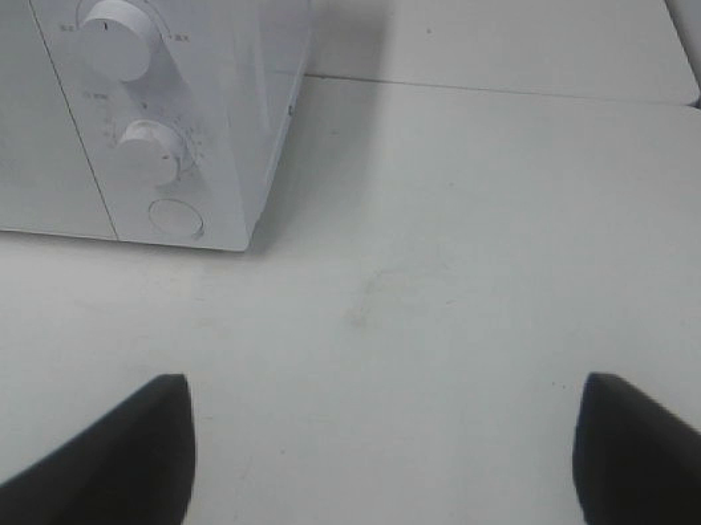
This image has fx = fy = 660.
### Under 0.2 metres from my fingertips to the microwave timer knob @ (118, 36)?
No

